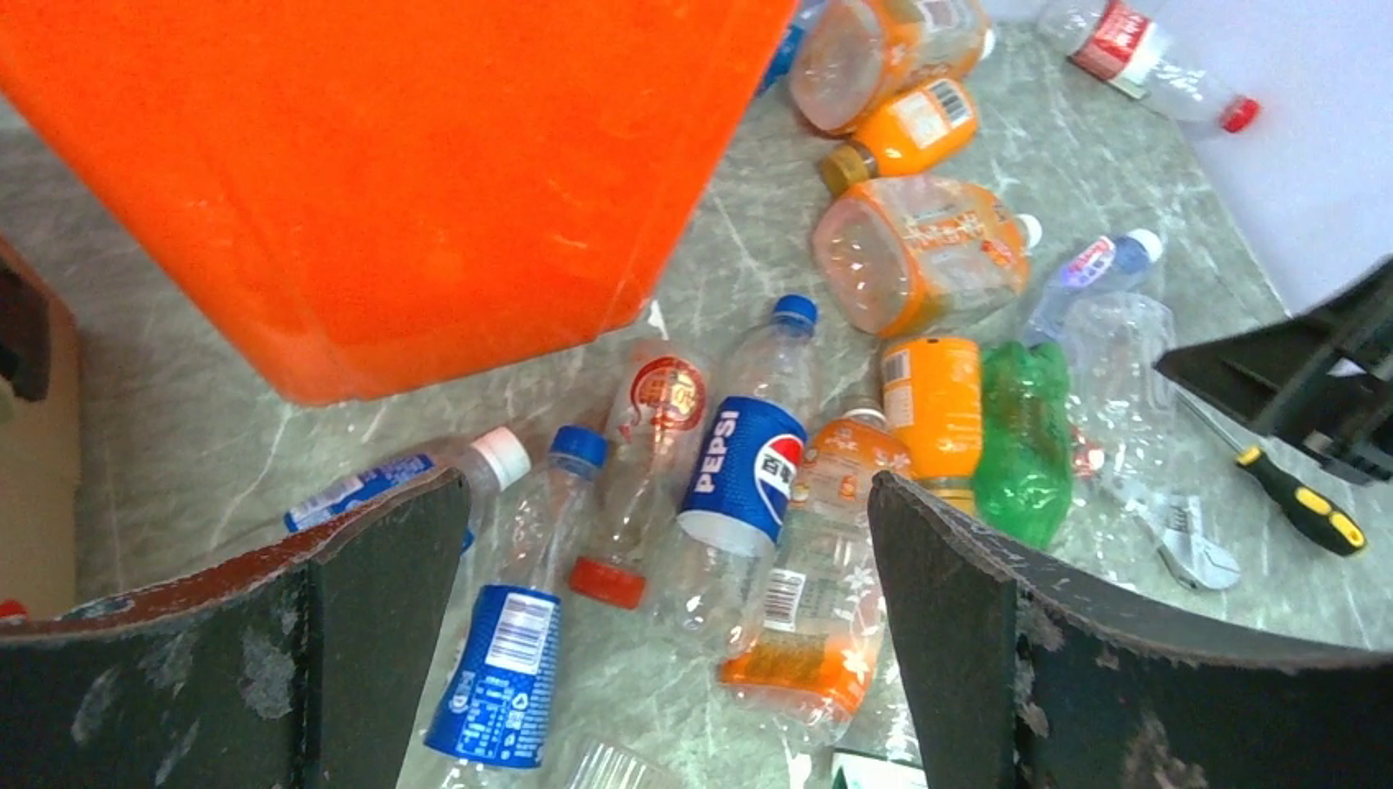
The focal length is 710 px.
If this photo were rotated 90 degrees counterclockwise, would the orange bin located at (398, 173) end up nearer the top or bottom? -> bottom
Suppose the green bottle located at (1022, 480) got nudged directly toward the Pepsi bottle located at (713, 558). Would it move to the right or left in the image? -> left
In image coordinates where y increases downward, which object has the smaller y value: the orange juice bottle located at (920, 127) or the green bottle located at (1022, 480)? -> the orange juice bottle
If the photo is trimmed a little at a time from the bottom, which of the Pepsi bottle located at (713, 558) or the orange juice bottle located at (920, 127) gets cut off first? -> the Pepsi bottle
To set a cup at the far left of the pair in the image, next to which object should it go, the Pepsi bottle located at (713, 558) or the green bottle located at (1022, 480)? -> the Pepsi bottle
